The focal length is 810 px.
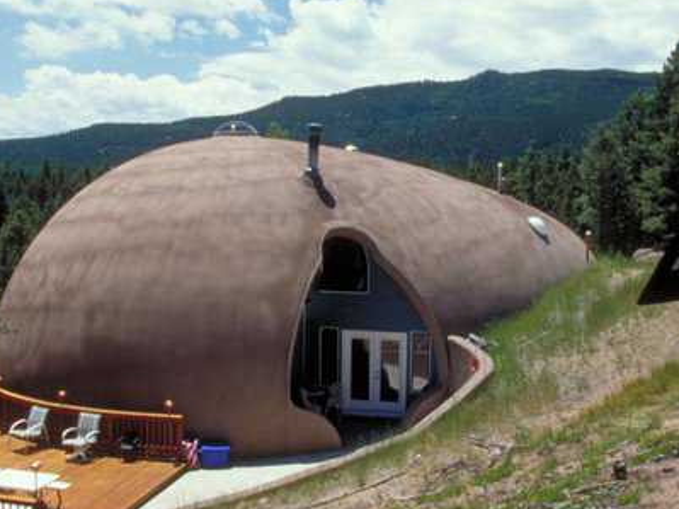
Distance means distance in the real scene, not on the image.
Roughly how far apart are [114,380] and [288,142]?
7461mm

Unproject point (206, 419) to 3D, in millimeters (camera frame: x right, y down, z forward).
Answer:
(-2489, 3101, 15592)

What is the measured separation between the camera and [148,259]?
16406 millimetres

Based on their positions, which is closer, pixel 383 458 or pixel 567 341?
pixel 383 458

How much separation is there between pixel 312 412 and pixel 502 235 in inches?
282

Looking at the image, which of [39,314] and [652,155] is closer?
[39,314]

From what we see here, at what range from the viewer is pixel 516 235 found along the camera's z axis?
20.6 metres

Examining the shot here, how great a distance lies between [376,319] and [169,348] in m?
4.53

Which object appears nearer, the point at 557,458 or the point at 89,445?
the point at 557,458

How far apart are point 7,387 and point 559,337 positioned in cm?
1159

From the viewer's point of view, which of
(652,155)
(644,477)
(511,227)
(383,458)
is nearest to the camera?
(644,477)

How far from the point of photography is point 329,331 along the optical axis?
17870mm

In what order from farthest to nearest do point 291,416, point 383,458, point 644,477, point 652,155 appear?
point 652,155, point 291,416, point 383,458, point 644,477

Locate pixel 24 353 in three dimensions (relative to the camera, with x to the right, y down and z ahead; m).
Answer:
(-6.47, 2.01, 17.08)

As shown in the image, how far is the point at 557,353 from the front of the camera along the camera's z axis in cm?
1581

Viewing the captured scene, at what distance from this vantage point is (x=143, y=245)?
16.6 metres

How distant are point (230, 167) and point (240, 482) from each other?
6.89 meters

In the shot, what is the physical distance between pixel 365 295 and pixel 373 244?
137 centimetres

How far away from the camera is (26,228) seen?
131 feet

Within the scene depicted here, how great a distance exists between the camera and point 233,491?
44.9 ft

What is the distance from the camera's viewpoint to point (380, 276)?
1767 centimetres

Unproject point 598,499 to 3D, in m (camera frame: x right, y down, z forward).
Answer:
(2.42, 2.28, 7.59)

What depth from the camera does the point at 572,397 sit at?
13616mm
